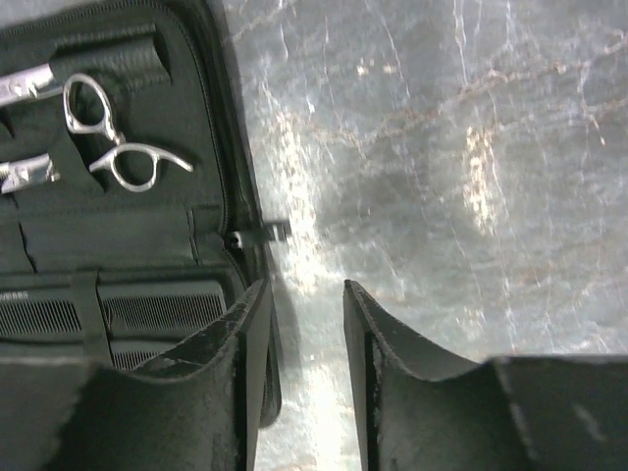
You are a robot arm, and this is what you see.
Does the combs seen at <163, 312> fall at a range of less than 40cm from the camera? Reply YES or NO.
YES
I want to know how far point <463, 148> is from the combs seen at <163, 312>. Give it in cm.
17.6cm
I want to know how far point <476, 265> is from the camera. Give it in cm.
16.9cm
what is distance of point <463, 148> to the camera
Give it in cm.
15.3cm
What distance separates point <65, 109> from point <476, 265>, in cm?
19.7cm
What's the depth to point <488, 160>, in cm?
15.2cm
